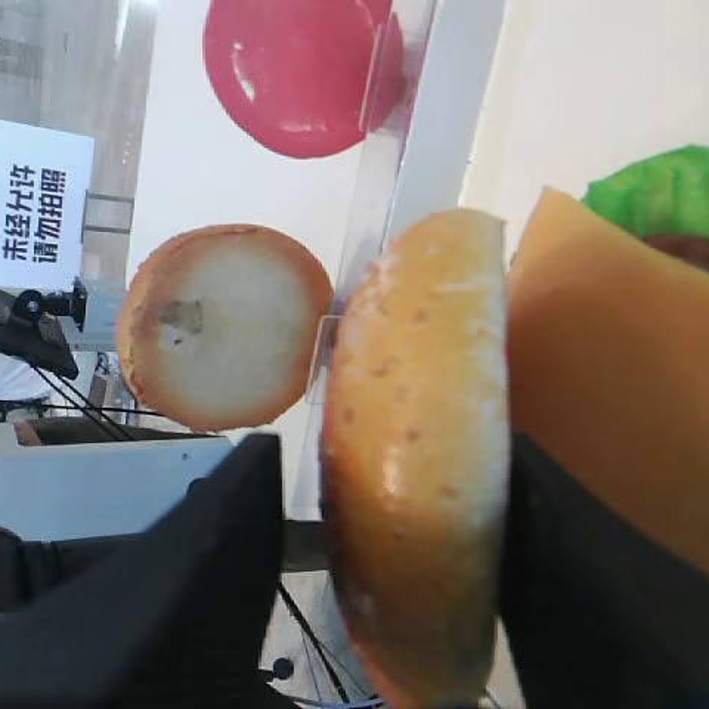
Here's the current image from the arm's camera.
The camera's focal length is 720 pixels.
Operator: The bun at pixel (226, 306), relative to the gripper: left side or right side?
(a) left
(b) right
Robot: a
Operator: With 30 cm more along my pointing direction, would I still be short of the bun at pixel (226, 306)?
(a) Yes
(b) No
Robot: b
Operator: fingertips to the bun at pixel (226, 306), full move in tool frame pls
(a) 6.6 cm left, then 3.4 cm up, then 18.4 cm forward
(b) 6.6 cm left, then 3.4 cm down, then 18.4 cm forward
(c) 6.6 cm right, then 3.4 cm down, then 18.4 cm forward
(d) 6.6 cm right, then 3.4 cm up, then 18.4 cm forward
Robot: b
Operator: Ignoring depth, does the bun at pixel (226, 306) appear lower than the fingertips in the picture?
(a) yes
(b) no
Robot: b
